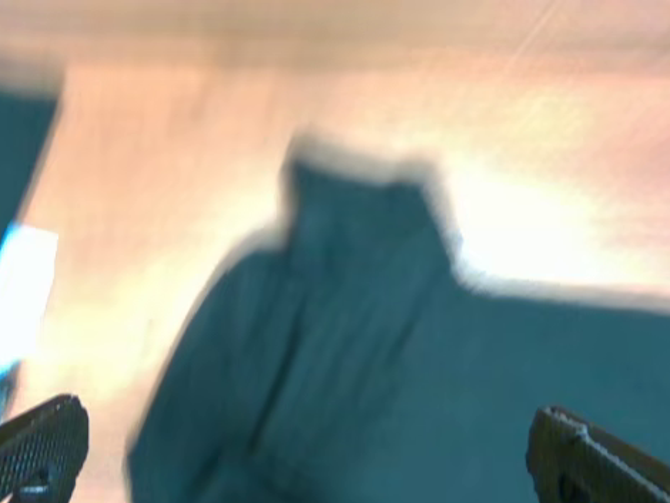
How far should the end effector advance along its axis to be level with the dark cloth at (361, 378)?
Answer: In the gripper's forward direction, the gap from the tips to the dark cloth at (361, 378) measures 202 mm.
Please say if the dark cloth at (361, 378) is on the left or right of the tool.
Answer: Relative to the gripper, the dark cloth at (361, 378) is on the right.
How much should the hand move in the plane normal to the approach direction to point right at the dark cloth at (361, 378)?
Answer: In the end effector's frame, pointing the fingers straight at the dark cloth at (361, 378) calls for a shift of 38 mm to the right and 162 mm down.
